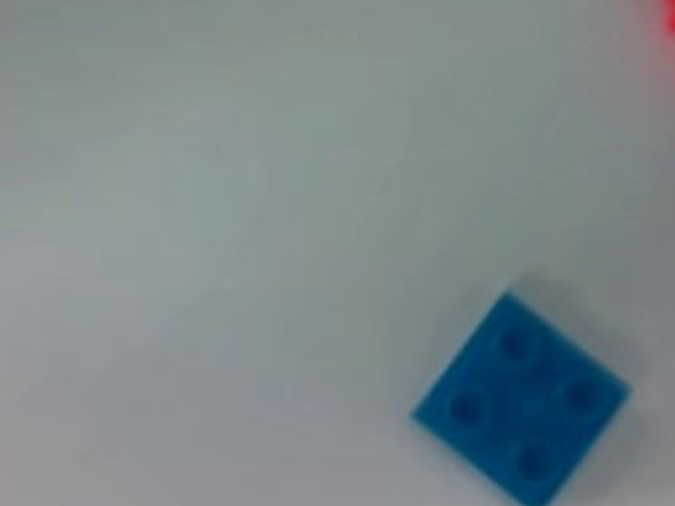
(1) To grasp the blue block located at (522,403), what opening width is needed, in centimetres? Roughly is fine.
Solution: 3 centimetres
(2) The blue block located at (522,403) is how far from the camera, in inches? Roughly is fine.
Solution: 9 inches
